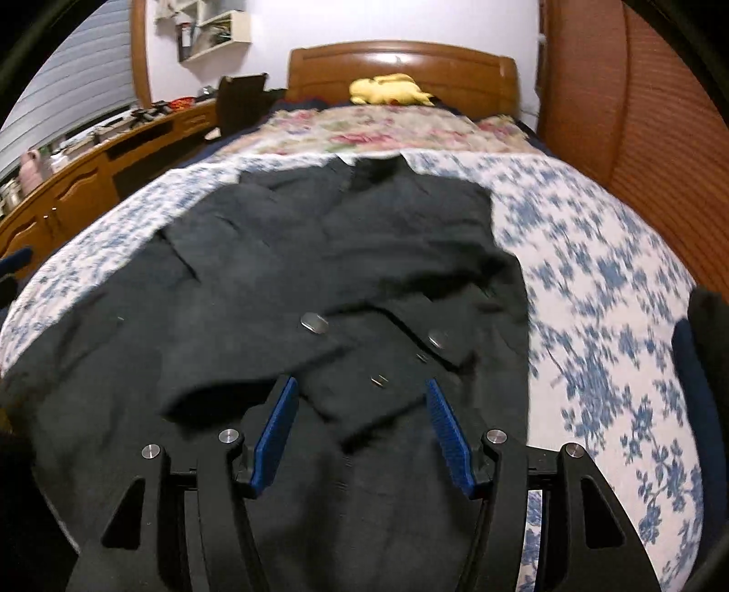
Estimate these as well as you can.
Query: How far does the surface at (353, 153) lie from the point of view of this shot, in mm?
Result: 675 mm
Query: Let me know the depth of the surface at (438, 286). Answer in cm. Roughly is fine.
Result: 25 cm
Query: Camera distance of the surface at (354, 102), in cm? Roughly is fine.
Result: 120 cm
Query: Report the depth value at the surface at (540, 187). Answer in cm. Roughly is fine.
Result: 43 cm
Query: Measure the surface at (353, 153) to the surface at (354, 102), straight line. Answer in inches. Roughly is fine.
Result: 34 in
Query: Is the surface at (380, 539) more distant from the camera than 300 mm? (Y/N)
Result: N
